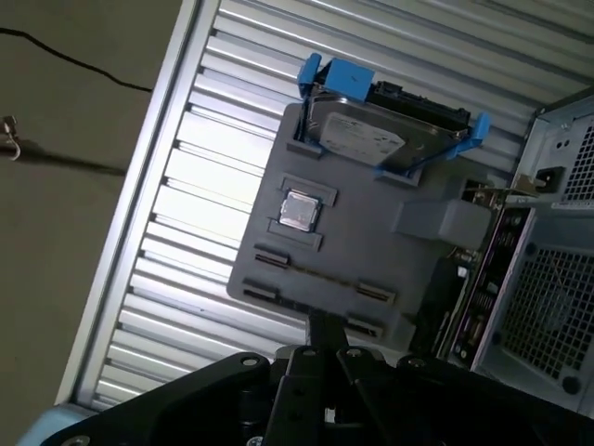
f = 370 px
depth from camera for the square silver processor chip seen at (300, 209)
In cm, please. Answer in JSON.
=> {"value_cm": 35.9}
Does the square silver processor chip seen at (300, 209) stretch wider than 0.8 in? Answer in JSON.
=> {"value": true}
